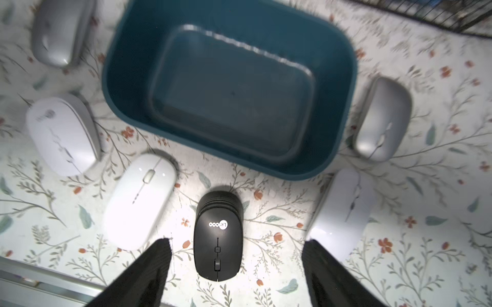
1. The black oval mouse width?
around 5.3 cm
2. How far from the camera would you say the black oval mouse is?
around 18.3 cm
